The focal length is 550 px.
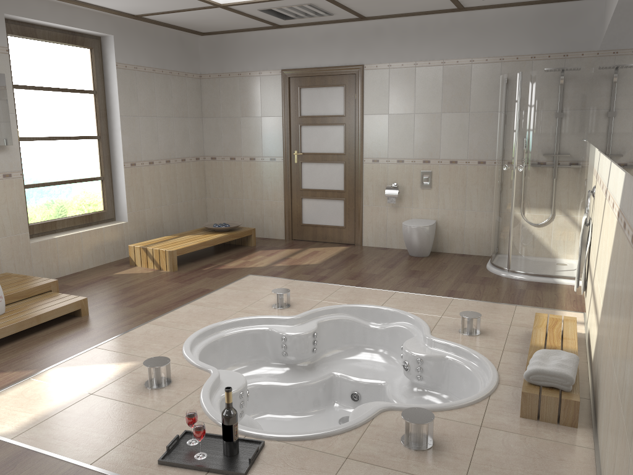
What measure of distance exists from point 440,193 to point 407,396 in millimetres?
3031

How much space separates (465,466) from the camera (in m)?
2.34

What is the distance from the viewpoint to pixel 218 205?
7494 millimetres

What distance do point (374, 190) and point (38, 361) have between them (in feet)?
13.6

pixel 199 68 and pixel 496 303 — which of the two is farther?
pixel 199 68

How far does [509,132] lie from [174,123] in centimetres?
399

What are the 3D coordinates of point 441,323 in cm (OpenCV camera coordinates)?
(92, 63, 403)

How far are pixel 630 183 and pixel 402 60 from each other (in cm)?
444

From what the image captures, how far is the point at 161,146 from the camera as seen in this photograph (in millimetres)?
6636

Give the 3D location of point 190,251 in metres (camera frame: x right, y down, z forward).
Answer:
(-1.33, 0.15, 5.79)

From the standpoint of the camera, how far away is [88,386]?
122 inches

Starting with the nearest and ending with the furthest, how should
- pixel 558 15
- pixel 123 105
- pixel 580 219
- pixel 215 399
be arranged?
1. pixel 215 399
2. pixel 580 219
3. pixel 558 15
4. pixel 123 105

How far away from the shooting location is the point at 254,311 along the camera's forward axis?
4348 millimetres

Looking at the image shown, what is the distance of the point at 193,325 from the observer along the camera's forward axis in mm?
4059

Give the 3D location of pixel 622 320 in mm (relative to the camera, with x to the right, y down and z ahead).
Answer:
(1102, 298, 1977)

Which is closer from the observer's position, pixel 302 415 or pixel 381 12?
pixel 302 415

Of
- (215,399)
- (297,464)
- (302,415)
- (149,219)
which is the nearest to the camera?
(297,464)

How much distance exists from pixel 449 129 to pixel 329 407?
3425mm

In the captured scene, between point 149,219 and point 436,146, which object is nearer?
point 436,146

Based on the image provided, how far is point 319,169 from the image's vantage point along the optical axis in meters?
6.81

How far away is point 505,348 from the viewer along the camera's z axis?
3572 millimetres

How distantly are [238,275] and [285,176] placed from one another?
6.45 feet

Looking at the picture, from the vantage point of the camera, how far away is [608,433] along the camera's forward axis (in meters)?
2.12
